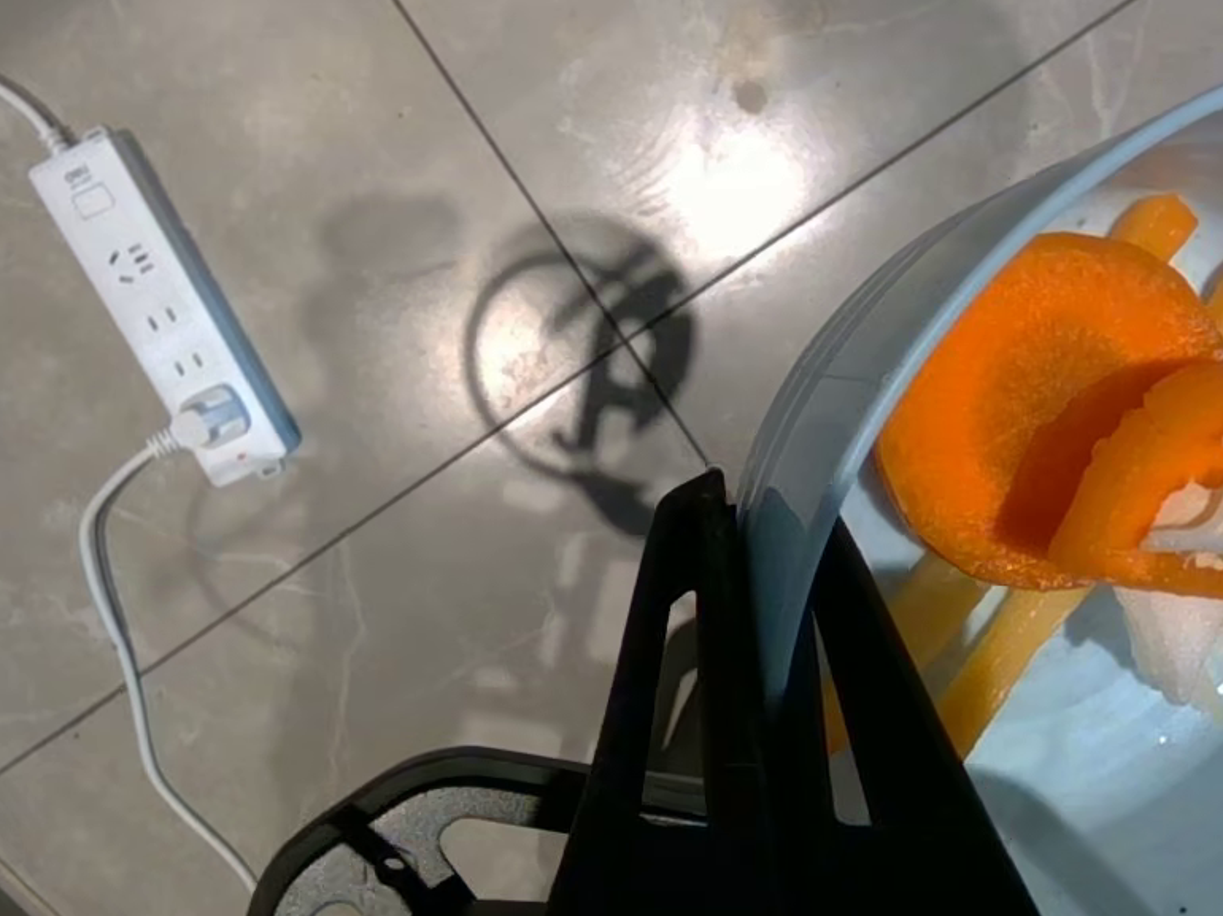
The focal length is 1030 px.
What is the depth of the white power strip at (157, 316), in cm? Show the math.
True span ≈ 6.2 cm
Opposite edges: (124, 336), (213, 283)
Span in pixels = √((213 - 124)² + (336 - 283)²) = 104 px
Distance = focal length · true span / span in pixels = 1030 · 6.2 / 104 = 61.4 cm
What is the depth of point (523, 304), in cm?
66.1
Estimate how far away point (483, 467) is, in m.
0.693
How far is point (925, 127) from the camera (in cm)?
63.9
